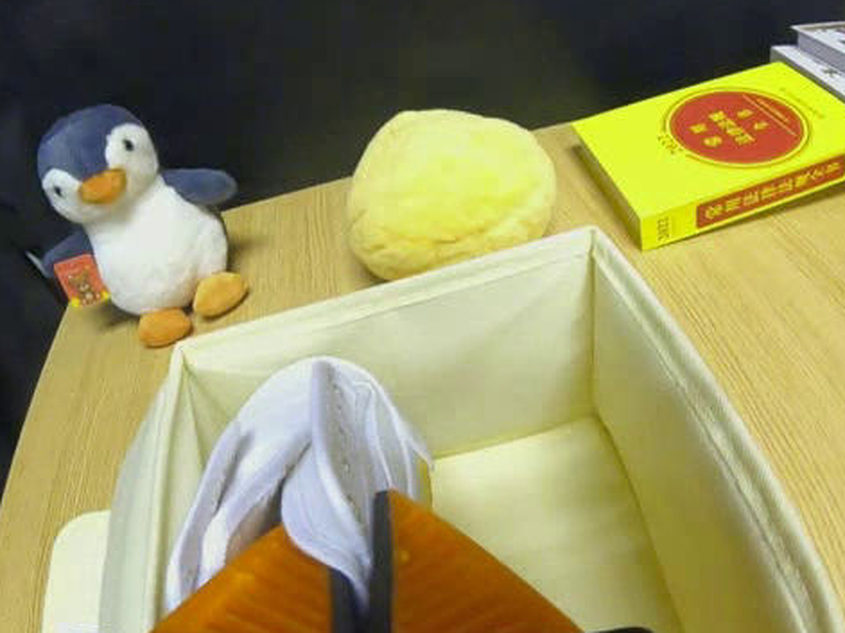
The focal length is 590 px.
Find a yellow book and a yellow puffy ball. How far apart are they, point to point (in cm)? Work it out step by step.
Yellow book: pixel (727, 147), depth ~ 43.2 cm
Yellow puffy ball: pixel (456, 174), depth ~ 40.4 cm
Gap in the image plane ~ 25.4 cm
Depth gap = 43.2 - 40.4 = 2.8 cm
Total distance = sqrt(gap in the image plane**2 + depth gap**2) = sqrt(25.4**2 + 2.8**2) = 25.6 cm
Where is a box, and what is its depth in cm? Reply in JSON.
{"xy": [528, 354], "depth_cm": 27.8}
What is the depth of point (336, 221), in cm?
58.6
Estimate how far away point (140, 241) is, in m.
0.477
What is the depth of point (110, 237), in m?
0.475
